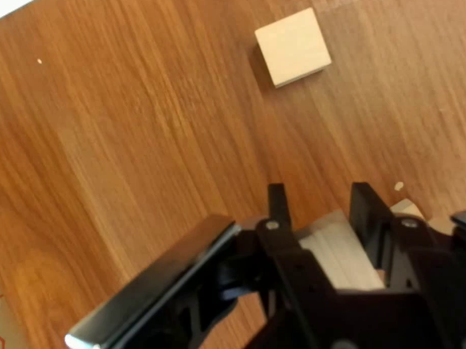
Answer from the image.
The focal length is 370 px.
Question: how wide the pale wooden cube at x=291, y=38 is?
Answer: 3.1cm

